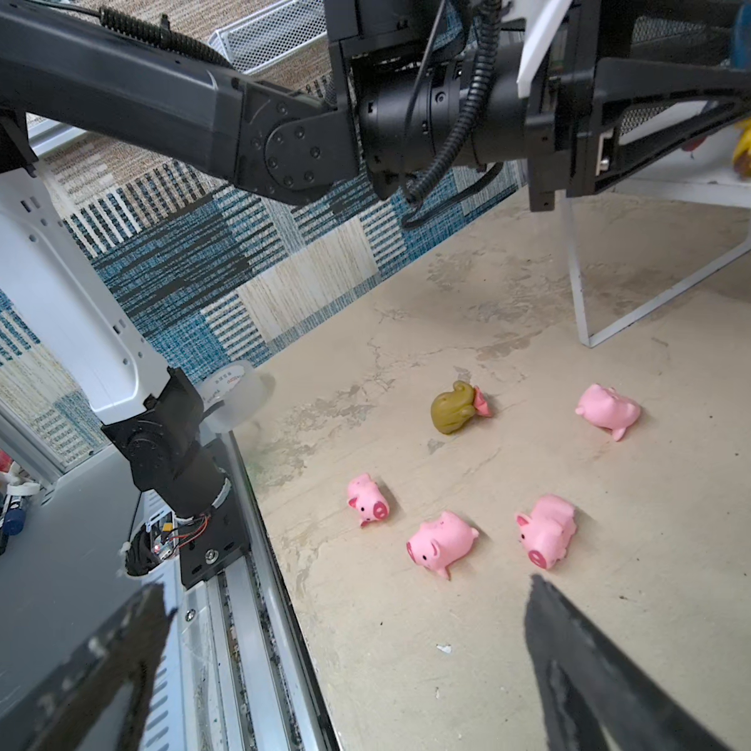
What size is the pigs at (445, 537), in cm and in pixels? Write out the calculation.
True size ≈ 4.2 cm
Edges: (423, 566), (461, 518)
Apparent size = sqrt((461 - 423)^2 + (566 - 518)^2) = 61 px
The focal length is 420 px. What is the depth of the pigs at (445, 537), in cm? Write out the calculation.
Distance = focal length * true size / apparent size = 420 * 4.2 / 61 = 28.9 cm
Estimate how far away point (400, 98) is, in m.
0.258
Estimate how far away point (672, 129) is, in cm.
21.6
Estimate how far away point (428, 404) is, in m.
0.454
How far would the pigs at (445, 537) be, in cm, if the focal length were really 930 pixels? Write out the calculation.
Distance = focal length * true size / apparent size = 930 * 4.2 / 61 = 64.0 cm
